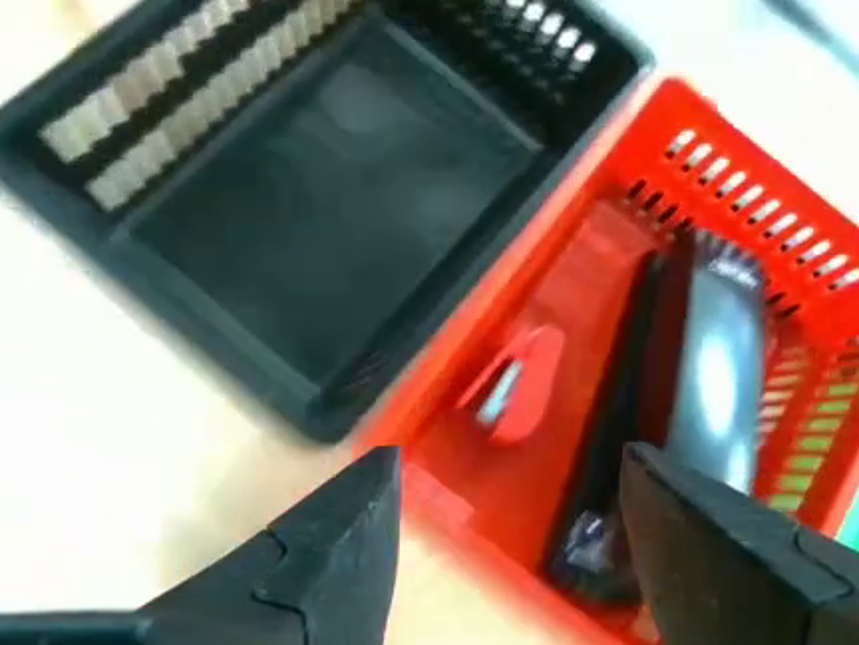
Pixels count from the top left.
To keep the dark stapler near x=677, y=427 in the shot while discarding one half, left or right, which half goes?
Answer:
Left
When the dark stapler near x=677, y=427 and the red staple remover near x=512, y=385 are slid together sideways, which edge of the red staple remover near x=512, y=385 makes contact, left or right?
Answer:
Right
